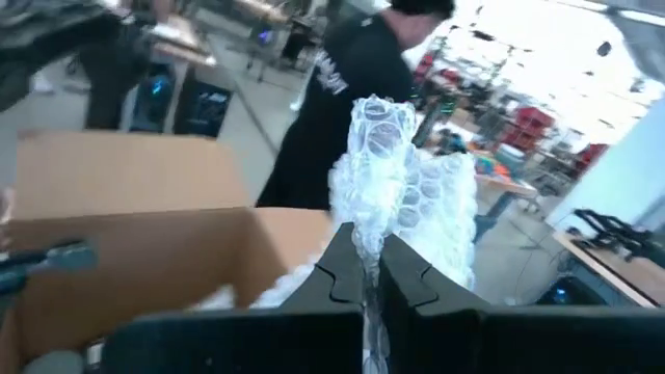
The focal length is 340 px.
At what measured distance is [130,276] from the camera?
383 millimetres

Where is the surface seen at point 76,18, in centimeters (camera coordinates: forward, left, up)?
(32.1, 24.5, 16.4)

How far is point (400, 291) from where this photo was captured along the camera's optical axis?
67 mm

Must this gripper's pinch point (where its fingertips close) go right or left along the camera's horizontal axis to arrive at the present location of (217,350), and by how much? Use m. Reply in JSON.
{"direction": "left", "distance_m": 0.022}

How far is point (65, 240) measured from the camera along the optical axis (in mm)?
308

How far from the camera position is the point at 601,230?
2.649 m

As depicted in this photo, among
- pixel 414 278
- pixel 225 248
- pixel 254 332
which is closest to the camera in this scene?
pixel 254 332

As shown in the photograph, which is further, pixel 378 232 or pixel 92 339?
pixel 92 339

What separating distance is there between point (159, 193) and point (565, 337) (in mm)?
405

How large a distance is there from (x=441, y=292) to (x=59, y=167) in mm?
409

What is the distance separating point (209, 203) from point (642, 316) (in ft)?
1.336

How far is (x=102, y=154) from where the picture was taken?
38.1 centimetres

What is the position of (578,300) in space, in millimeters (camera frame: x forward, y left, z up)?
(2538, -1890, -860)

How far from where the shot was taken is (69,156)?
359 millimetres

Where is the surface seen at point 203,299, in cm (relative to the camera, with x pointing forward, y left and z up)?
(47.3, 17.9, -15.8)

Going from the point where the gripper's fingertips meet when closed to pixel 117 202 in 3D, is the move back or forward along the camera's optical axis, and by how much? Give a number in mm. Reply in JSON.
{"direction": "forward", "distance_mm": 233}

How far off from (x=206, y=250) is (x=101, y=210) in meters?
0.133

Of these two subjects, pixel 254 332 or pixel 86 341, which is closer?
pixel 254 332

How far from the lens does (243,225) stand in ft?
1.435

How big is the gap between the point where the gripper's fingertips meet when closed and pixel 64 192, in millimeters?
340

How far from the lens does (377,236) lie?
94 millimetres

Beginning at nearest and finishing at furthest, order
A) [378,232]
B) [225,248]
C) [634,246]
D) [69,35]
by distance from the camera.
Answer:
[378,232] < [69,35] < [225,248] < [634,246]

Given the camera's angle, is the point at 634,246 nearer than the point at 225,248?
No

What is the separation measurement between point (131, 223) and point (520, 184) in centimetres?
218.4

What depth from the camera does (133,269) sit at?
379 millimetres

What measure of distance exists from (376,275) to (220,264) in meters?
0.409

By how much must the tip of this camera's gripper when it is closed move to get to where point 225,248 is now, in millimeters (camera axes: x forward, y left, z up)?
(335, 148, -62)
